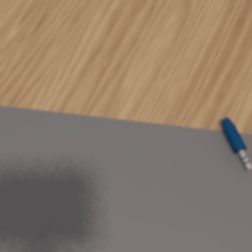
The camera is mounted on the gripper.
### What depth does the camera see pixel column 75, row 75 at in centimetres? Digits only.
31.1

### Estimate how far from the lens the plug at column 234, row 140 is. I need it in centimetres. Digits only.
28.9

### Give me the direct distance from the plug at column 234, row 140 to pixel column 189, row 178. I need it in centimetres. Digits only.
3.9

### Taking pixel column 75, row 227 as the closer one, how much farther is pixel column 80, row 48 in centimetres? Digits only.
6.9

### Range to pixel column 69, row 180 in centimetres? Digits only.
27.0

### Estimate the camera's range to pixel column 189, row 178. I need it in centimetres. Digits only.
28.0

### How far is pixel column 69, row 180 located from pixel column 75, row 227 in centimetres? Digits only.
3.2

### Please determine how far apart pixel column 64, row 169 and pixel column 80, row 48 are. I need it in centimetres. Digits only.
10.0

